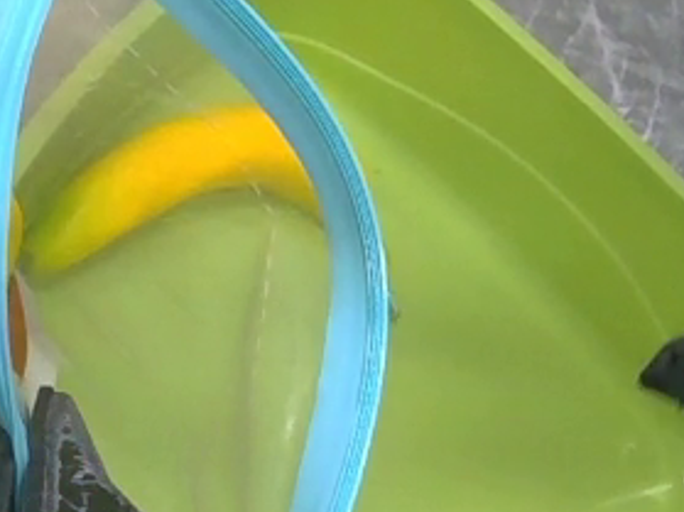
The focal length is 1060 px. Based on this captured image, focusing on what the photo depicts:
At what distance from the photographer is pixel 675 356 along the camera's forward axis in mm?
211

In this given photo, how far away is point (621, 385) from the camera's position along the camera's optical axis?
52.4 centimetres

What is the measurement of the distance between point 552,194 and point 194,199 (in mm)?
160

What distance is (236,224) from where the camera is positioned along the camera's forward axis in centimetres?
44.0

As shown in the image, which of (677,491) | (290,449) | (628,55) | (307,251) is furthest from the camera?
(628,55)

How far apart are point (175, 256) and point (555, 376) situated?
0.621 feet

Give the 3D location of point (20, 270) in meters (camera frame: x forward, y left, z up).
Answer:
(0.370, 0.115, -0.005)

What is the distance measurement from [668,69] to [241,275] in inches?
12.44

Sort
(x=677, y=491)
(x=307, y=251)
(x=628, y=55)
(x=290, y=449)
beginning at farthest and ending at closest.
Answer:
(x=628, y=55), (x=677, y=491), (x=307, y=251), (x=290, y=449)

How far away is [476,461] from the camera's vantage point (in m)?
0.47

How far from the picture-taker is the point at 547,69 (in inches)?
18.00

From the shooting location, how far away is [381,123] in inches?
19.32

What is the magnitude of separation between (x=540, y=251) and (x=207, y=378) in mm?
177

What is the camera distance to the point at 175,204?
425 mm

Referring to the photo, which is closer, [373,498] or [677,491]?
[373,498]

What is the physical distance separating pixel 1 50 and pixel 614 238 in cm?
40.1

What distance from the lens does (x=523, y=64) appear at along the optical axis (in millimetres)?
458

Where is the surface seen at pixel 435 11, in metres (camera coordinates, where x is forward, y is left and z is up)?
(0.454, -0.035, 0.099)

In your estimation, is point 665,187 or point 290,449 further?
point 665,187

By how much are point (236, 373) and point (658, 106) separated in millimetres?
316

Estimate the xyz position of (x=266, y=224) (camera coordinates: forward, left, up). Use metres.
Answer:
(0.448, 0.033, 0.013)

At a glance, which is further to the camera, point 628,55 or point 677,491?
point 628,55

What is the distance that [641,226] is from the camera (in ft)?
1.61
